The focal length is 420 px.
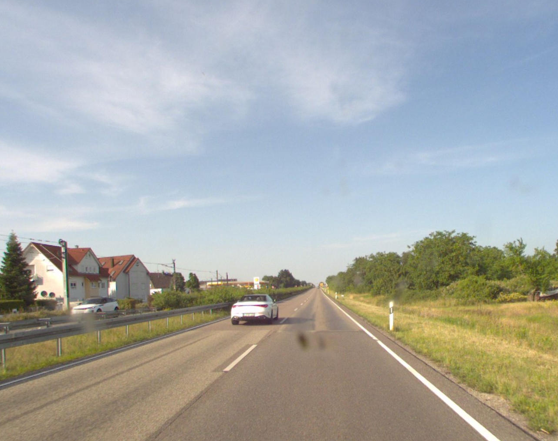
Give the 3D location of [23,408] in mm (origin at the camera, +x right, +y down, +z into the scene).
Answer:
(-3487, 2559, 5774)

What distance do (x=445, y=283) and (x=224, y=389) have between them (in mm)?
61441

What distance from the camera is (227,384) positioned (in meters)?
6.81

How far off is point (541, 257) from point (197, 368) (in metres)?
44.8

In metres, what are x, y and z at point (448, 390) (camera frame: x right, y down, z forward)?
(2.53, 2.48, 5.79)

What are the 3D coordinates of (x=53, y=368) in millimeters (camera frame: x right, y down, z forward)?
(-4740, 3124, 9005)

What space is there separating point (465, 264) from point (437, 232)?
673 cm

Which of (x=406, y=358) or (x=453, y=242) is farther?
(x=453, y=242)

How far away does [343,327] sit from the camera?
55.8 feet

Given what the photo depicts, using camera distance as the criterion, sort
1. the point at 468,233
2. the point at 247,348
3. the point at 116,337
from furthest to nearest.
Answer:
the point at 468,233
the point at 116,337
the point at 247,348

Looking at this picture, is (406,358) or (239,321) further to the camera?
(239,321)

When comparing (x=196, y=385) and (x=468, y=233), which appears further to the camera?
(x=468, y=233)

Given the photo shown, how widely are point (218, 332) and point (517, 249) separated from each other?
37.9 metres

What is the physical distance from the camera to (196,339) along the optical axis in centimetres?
1374

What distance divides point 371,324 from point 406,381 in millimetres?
11992

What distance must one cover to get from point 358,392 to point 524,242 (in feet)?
147

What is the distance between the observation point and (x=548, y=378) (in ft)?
21.5

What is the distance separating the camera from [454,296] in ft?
155

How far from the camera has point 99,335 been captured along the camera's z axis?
13.2 meters

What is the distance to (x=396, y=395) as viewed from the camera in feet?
18.5

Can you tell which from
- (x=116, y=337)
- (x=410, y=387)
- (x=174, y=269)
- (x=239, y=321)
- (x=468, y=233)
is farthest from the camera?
(x=174, y=269)

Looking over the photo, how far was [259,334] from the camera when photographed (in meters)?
14.6

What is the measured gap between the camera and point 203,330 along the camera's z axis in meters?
17.3
